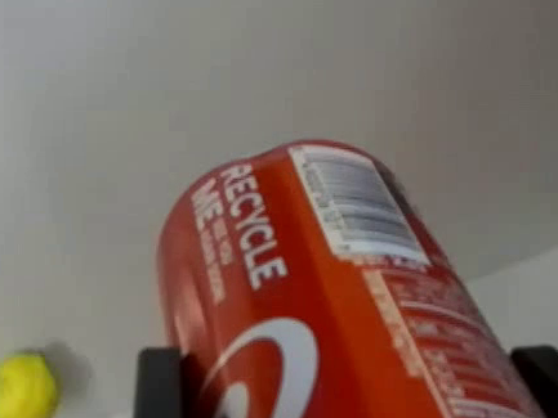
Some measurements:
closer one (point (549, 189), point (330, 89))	point (330, 89)
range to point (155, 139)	60.8 centimeters
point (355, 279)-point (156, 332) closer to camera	point (355, 279)
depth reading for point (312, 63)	62.1 centimeters
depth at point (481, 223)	76.3 centimeters
